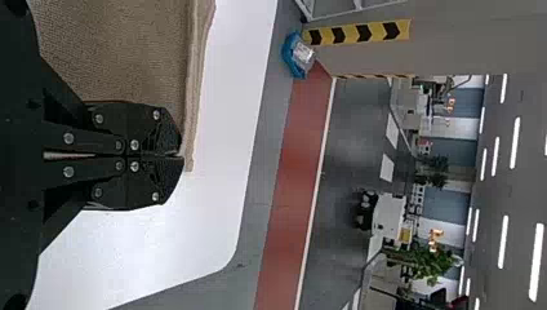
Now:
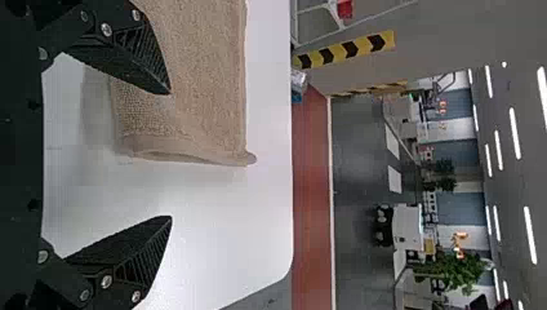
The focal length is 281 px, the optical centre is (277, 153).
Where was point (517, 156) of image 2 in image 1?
[511, 166]
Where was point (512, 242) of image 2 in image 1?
[485, 245]
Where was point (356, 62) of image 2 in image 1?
[367, 47]
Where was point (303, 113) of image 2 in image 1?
[305, 89]
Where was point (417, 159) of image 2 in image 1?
[414, 151]
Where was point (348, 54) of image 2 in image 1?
[361, 38]
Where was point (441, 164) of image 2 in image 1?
[437, 160]
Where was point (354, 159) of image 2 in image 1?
[349, 143]
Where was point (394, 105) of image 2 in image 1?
[402, 94]
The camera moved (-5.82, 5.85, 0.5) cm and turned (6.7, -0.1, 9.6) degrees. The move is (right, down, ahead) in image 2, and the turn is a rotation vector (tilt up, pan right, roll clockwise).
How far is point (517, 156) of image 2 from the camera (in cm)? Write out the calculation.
Same point in image 1: (511, 166)
Lens distortion: small
Corrected for the turn = (511, 166) rotated by (-6.7, 0.1, -9.6) degrees = (514, 159)
Parallax in x = 514 − 517 = -3 px, too small to triangulate
Estimated depth ≈ 671.3 cm
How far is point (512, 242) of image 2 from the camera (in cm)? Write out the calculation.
Same point in image 1: (485, 245)
Lens distortion: small
Corrected for the turn = (485, 245) rotated by (-6.7, 0.1, -9.6) degrees = (510, 245)
Parallax in y = 245 − 242 = 3 px, too small to triangulate
Estimated depth ≈ 787.9 cm
